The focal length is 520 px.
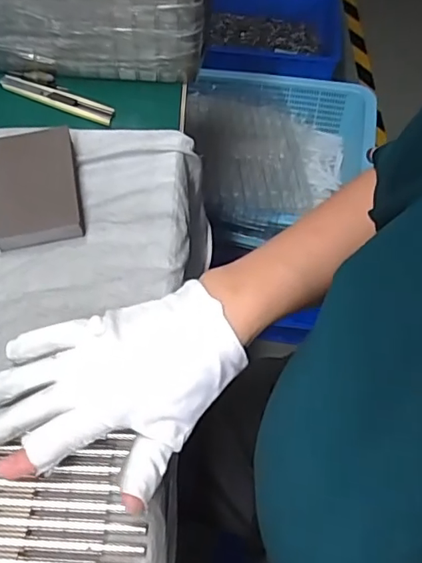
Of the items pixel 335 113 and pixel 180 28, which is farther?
pixel 335 113

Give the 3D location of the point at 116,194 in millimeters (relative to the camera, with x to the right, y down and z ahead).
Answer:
(-80, -74, 430)

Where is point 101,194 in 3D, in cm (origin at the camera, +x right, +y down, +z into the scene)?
(-9.3, -7.5, 42.9)

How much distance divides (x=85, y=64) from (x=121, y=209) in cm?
16.5

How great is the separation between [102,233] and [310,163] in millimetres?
540

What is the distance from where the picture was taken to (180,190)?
44.0 cm

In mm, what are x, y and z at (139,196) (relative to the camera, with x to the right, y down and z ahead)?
(-60, -73, 429)

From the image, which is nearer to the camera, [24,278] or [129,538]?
[129,538]

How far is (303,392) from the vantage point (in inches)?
11.22

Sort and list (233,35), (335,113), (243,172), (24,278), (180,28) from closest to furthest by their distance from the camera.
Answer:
(24,278), (180,28), (243,172), (335,113), (233,35)

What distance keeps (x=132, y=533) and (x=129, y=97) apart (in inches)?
15.09

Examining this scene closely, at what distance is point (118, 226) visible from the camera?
0.42 m

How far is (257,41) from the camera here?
1.38 m

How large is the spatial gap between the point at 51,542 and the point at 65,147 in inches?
11.14

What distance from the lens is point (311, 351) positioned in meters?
0.29

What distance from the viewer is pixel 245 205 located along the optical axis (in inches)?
28.73

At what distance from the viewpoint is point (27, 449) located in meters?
0.31

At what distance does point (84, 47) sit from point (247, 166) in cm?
37.5

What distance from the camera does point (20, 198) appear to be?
15.32 inches

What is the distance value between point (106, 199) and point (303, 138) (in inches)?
21.18

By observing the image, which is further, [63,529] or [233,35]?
[233,35]

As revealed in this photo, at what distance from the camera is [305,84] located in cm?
87.2

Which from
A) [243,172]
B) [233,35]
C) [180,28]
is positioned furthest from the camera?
[233,35]
